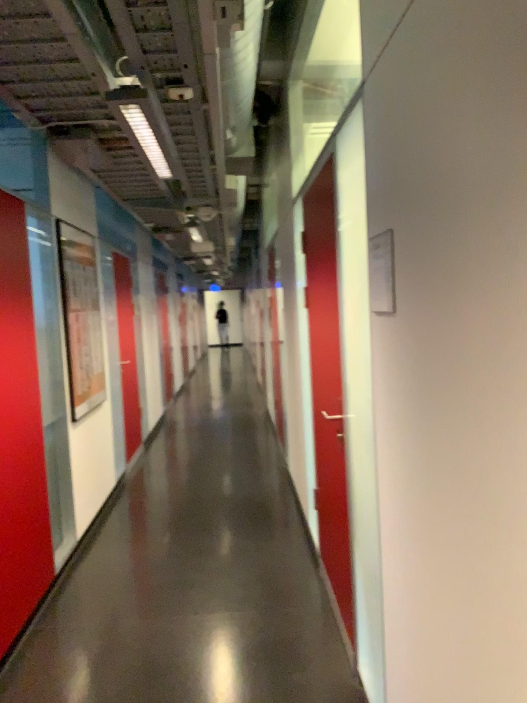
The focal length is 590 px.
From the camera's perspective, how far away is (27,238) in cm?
309

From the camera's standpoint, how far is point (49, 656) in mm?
2660

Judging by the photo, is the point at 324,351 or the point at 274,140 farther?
the point at 274,140

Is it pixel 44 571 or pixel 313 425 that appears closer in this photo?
pixel 44 571

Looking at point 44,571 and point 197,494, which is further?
point 197,494

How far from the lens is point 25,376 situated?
9.83 ft

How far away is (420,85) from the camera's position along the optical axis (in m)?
1.25

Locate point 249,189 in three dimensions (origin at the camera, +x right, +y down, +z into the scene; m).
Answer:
(-0.08, -1.04, 4.00)

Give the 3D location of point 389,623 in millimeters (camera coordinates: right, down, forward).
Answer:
(342, 751, 1588)

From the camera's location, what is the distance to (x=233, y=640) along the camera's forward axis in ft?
8.91

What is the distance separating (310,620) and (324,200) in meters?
1.99

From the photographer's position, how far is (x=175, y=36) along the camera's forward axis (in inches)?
73.0

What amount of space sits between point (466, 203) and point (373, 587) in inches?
56.1

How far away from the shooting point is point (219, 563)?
11.6ft

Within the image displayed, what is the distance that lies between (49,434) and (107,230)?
191cm

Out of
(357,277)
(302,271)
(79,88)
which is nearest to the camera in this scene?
(357,277)

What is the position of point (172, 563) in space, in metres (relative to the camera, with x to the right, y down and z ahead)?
(-0.54, 1.33, 3.59)

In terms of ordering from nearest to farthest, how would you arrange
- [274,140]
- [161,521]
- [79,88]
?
[79,88] → [274,140] → [161,521]

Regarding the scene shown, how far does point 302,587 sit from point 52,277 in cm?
224

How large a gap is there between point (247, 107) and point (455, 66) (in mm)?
1976

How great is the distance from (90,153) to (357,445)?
1986 mm

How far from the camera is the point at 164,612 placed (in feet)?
9.83

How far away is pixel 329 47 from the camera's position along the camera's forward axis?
372 centimetres
